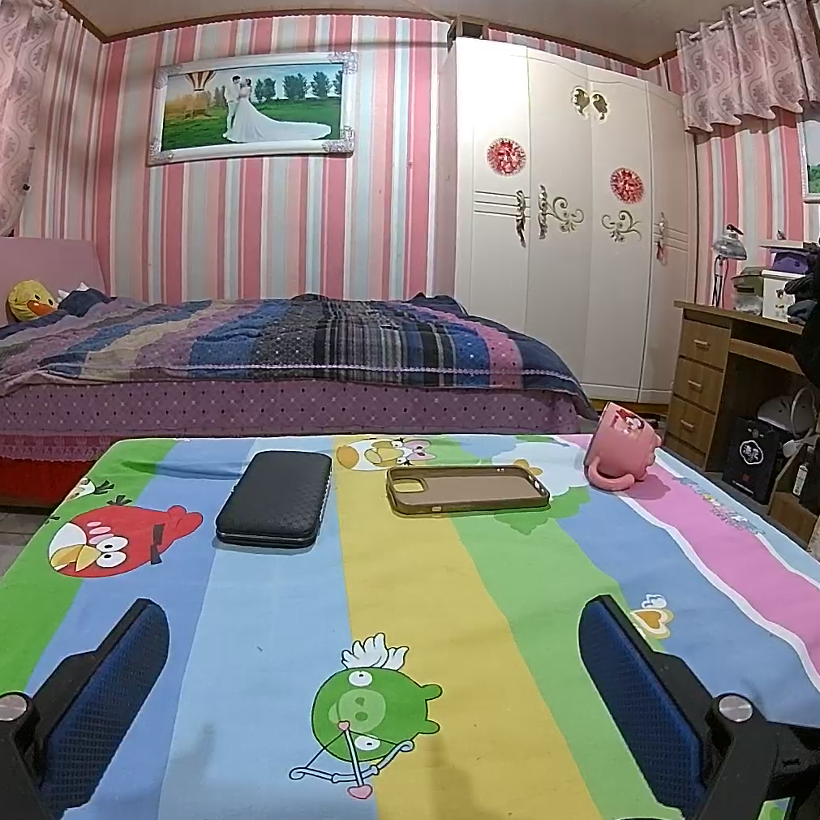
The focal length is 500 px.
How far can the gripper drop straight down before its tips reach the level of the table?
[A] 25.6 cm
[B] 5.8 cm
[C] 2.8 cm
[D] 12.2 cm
D
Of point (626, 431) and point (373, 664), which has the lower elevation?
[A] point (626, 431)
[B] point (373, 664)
B
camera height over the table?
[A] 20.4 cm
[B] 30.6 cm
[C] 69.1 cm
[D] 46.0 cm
A
